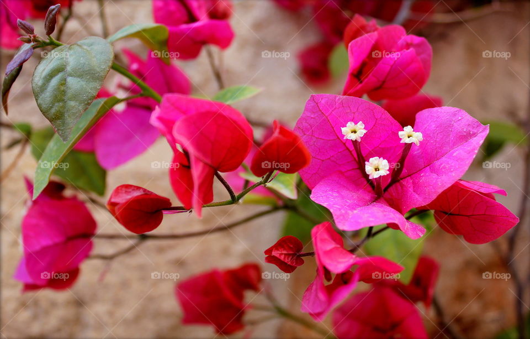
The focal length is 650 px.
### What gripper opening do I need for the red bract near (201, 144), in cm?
2.1 centimetres

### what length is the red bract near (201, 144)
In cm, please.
2.9 centimetres

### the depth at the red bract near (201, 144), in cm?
16.4 centimetres

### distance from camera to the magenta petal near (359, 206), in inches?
6.9 inches

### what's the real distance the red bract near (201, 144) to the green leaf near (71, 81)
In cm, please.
4.5 centimetres

